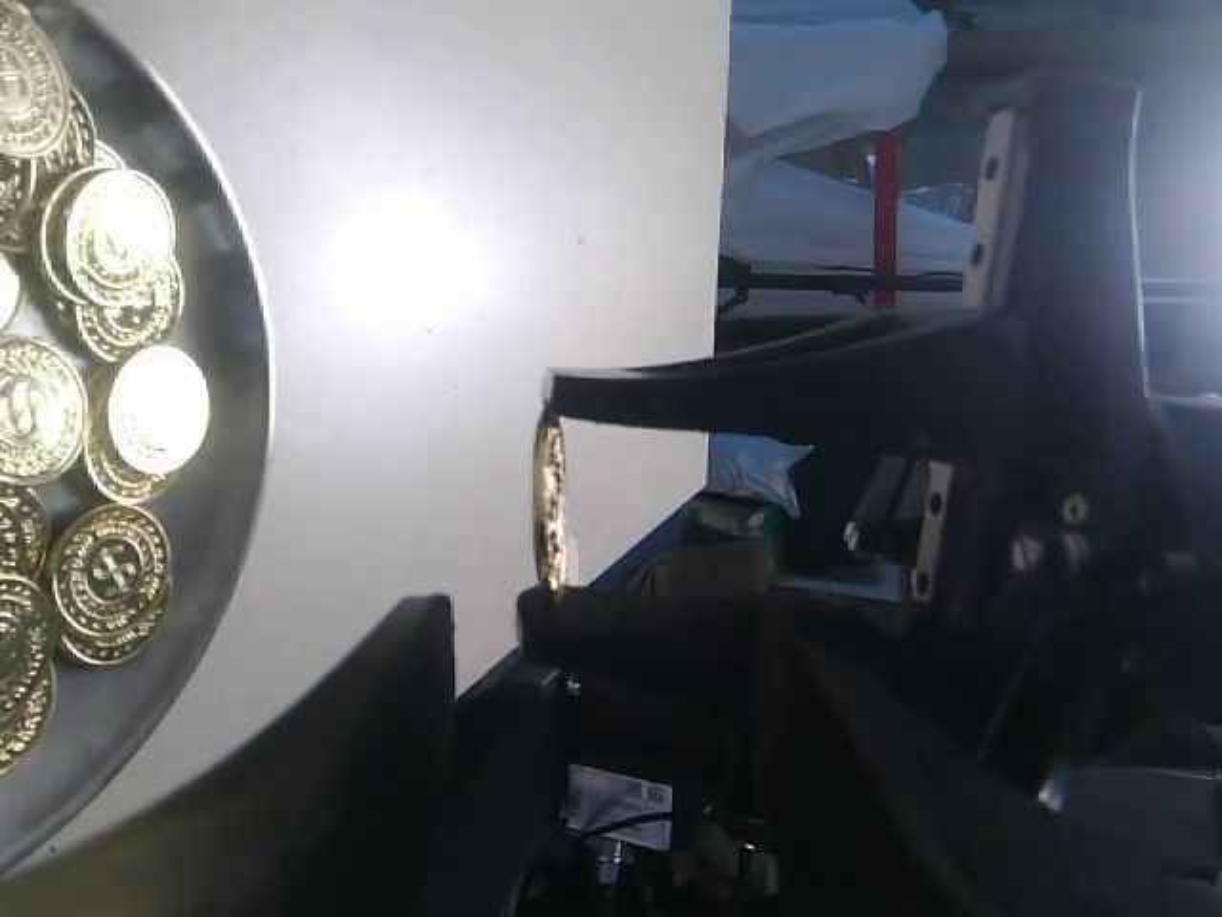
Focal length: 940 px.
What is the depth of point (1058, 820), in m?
0.073
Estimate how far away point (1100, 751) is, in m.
0.150
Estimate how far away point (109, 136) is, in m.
0.231
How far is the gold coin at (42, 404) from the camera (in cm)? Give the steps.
Physical size ~ 3.3 cm
Edges: (42, 342), (42, 482)
Size in pixels = 482 - 342 = 140 px
Distance = focal length * physical size / size in pixels = 940 * 3.3 / 140 = 22.2 cm
